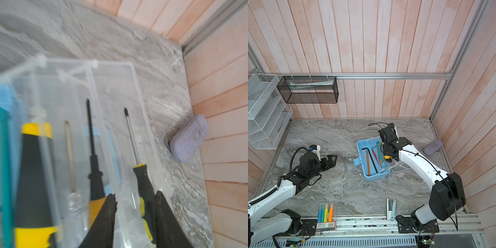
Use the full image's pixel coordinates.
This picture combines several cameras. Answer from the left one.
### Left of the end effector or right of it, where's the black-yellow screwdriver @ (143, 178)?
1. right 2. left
1

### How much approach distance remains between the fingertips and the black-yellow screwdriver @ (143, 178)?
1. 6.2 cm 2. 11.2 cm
1

